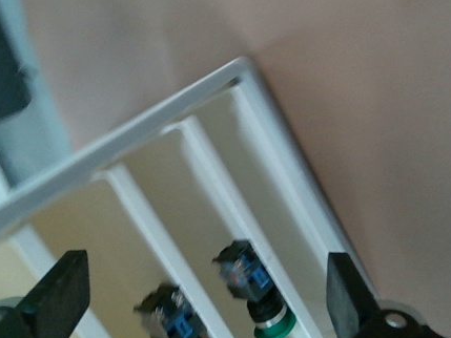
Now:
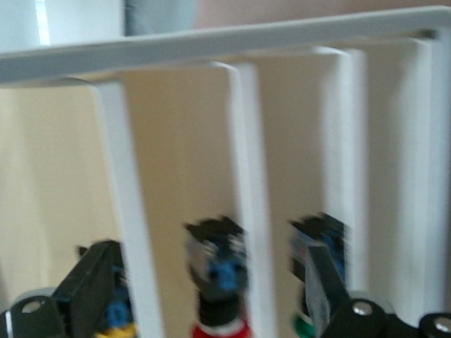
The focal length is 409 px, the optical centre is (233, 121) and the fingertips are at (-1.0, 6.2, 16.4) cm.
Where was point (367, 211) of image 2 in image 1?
[257, 221]
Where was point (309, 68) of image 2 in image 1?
[166, 144]
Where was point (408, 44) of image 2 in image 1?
[224, 95]
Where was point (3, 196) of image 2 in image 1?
out of view
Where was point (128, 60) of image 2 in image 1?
[27, 208]
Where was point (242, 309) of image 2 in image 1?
out of view
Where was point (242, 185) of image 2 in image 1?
[158, 251]
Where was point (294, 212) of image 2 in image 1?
[215, 251]
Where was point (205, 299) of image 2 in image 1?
out of view
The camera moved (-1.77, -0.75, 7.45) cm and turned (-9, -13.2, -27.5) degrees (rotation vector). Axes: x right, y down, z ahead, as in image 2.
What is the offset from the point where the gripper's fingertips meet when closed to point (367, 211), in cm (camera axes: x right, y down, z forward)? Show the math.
In image 1: (257, 221)
Lens distortion: small
With the camera's turn undone = (257, 221) rotated by (9, 13.2, 27.5) degrees = (314, 181)
Shift in x = 314 − 367 = -53 px
Pixels from centre = 314 − 233 = 81 px
Depth = (focal length × move right − pixels from centre × move ahead) ÷ shift = (409 × (-1.77) − 81 × 7.45) ÷ (-53) = (-723.93 − 603.45) ÷ (-53) = -1327.38 ÷ (-53) = 25.0 cm
Right of the camera = (x − centre x) × depth ÷ focal length = (367 − 233) × 25.0 ÷ 409 = 8.2 cm
Down from the camera = (y − centre y) × depth ÷ focal length = (211 − 121) × 25.0 ÷ 409 = 5.5 cm
From the fingertips = (right, down, depth) − fingertips = (8.2, 5.5, 25.0) − (-1.0, 6.2, 16.4) = (9.2, -0.7, 8.6) cm
Between the fingers? no
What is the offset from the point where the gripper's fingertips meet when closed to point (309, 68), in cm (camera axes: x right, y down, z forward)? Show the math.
In image 1: (166, 144)
Lens distortion: small
With the camera's turn undone = (166, 144) rotated by (9, 13.2, 27.5) degrees = (270, 71)
Shift in x = 270 − 309 = -39 px
Pixels from centre = 270 − 233 = 37 px
Depth = (focal length × move right − pixels from centre × move ahead) ÷ shift = (409 × (-1.77) − 37 × 7.45) ÷ (-39) = (-723.93 − 275.65) ÷ (-39) = -999.58 ÷ (-39) = 25.6 cm
Right of the camera = (x − centre x) × depth ÷ focal length = (309 − 233) × 25.6 ÷ 409 = 4.8 cm
Down from the camera = (y − centre y) × depth ÷ focal length = (68 − 121) × 25.6 ÷ 409 = -3.3 cm
From the fingertips = (right, down, depth) − fingertips = (4.8, -3.3, 25.6) − (-1.0, 6.2, 16.4) = (5.8, -9.5, 9.2) cm
Between the fingers? no
